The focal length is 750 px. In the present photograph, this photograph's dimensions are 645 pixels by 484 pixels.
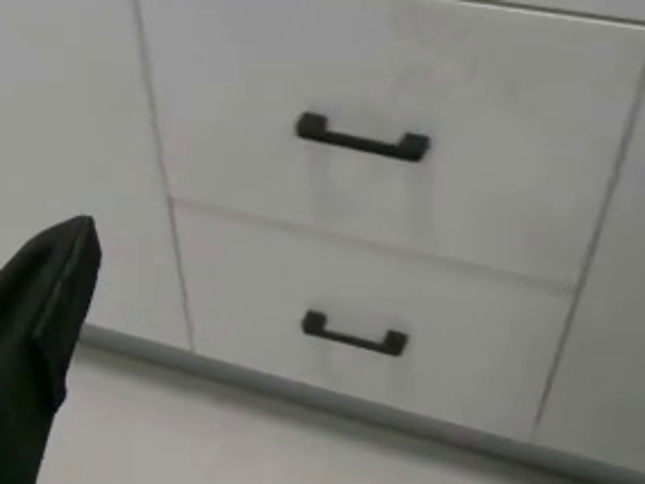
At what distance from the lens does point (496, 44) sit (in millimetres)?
501

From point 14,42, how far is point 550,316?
0.508 meters

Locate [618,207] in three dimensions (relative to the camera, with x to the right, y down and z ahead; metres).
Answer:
(0.218, -0.025, 0.541)

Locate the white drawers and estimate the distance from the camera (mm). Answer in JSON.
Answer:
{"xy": [518, 114], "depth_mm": 524}

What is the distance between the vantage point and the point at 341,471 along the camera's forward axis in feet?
2.629

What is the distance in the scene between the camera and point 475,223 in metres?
0.588

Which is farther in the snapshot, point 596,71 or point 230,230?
point 230,230

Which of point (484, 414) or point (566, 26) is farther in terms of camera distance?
point (484, 414)

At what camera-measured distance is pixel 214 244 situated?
0.699 meters

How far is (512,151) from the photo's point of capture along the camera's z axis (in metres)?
0.542

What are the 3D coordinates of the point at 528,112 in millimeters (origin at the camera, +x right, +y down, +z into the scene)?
(144, -90, 521)

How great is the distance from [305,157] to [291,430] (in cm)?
36.7

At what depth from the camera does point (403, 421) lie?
82.7 cm

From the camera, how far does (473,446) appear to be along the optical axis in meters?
0.817

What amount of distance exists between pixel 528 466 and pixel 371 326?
26.9cm

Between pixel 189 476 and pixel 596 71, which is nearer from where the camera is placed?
pixel 596 71

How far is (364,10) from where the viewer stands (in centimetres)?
51.8

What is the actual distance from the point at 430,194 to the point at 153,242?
11.29 inches
